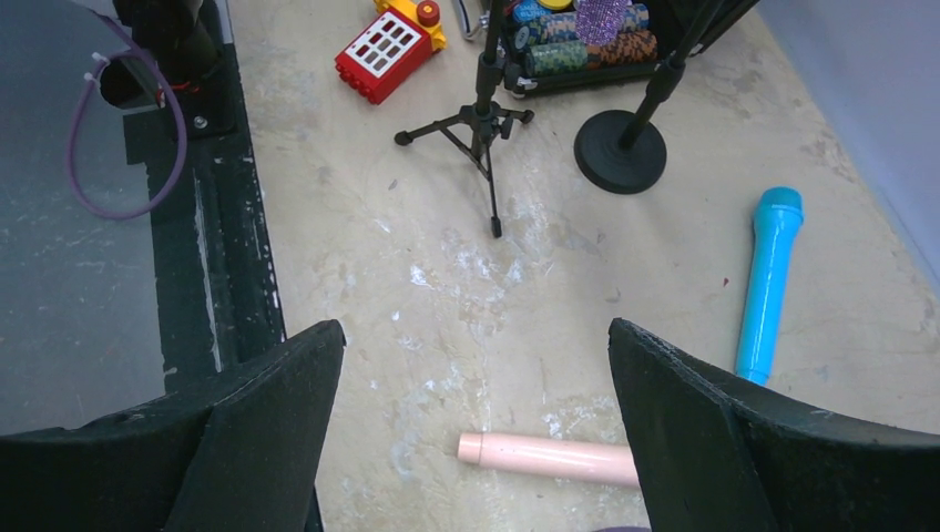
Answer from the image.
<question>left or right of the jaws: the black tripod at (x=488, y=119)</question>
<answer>right</answer>
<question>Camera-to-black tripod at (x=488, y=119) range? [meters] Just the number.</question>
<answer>0.463</answer>
